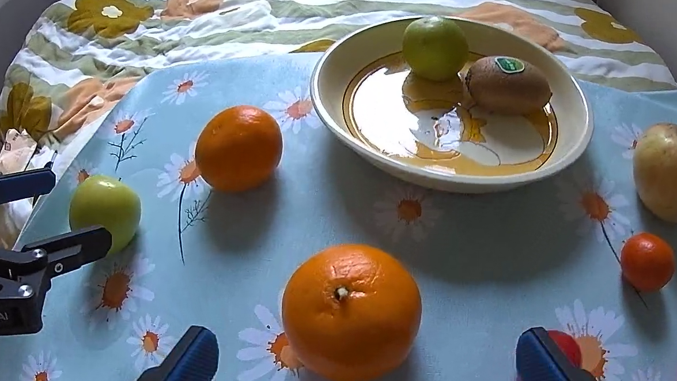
Prompt: Sweeping your eyes across from the right edge, would the kiwi be seen before or after the midpoint?
Response: Before.

Prompt: To make the yellowish apple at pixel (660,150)'s bounding box enclose the orange at pixel (350,304) as well, do you extend it on the right or left side?
Response: Left.

Prompt: If the only one of the orange at pixel (350,304) and the kiwi left unmoved is the one nearest the lens, is the orange at pixel (350,304) left unmoved?
Response: Yes.

Prompt: Were the orange at pixel (350,304) and the yellowish apple swapped, would the camera then see the orange at pixel (350,304) to the left or right of the yellowish apple?
Response: Right.

Prompt: If the true camera distance of the kiwi were mistakenly recorded as the distance of the orange at pixel (350,304), would the recorded value for the orange at pixel (350,304) be too high or too low?
Response: Too high.

